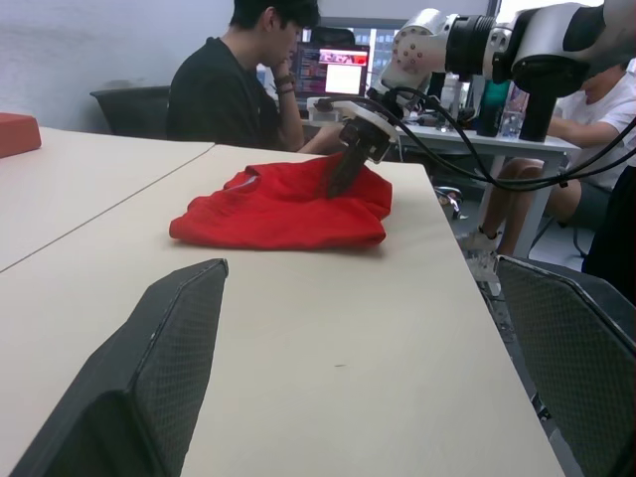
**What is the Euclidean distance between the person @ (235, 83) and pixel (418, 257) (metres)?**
0.717

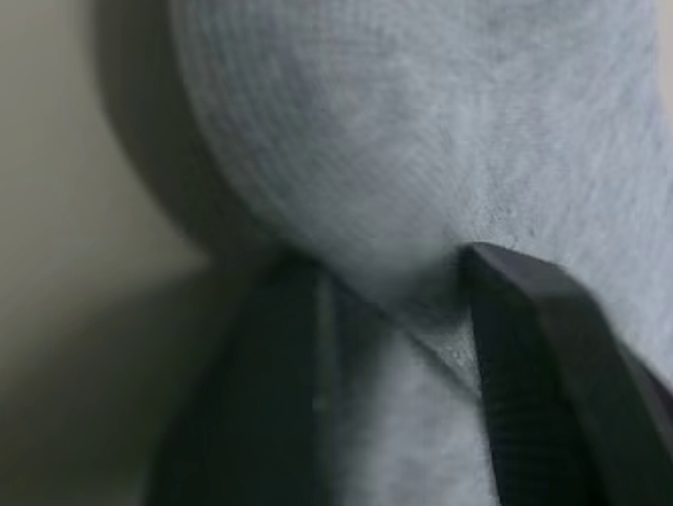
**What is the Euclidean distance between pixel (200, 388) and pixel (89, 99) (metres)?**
0.030

